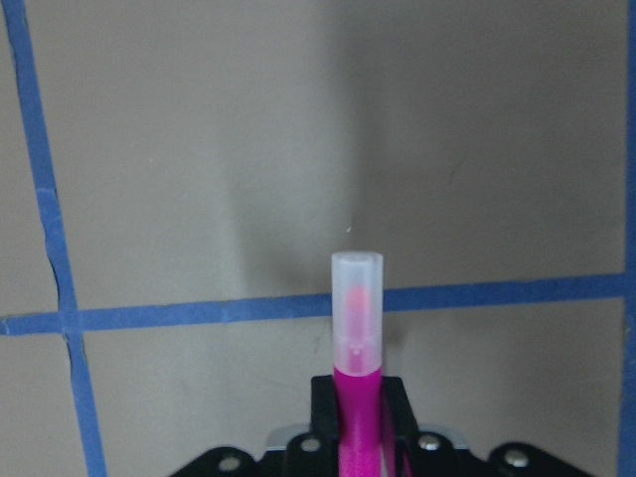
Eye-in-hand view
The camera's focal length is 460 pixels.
**Question:** What's the z-distance of the point at x=564, y=440 from the camera? A rough figure will do. Tell me briefly.
**Answer:** Estimated at 8 inches.

**Question:** Please tell me the depth of the point at x=405, y=291 as seen from the camera. A rough figure will do. Tell me briefly.
**Answer:** The point at x=405, y=291 sits about 8 inches away.

**Question:** In this image, is the point at x=249, y=273 over 6 inches away from the camera?
**Answer:** yes

**Question:** What is the depth value of the point at x=16, y=461? A rough figure will do. Tell me briefly.
**Answer:** Roughly 9 inches.

**Question:** Quick one: depth of the point at x=396, y=325? A rough figure will do. Tell me briefly.
**Answer:** Its depth is about 8 inches.

**Question:** Is the point at x=135, y=221 more distant from the camera than 11 inches?
**Answer:** no

